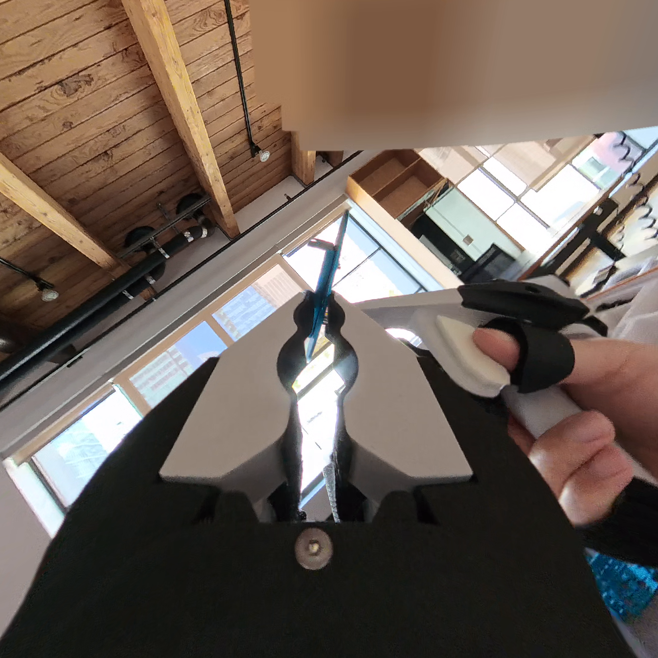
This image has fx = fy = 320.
which is nearer, the spot at pixel (303, 461) or the spot at pixel (188, 19) -> spot at pixel (188, 19)
What distance is the spot at pixel (150, 103) from the camera at? Measure in feet. Digits only. -> 7.7
Give the depth of the spot at pixel (12, 443) relative to the camera. Measure in feet. Digits only. -> 10.6
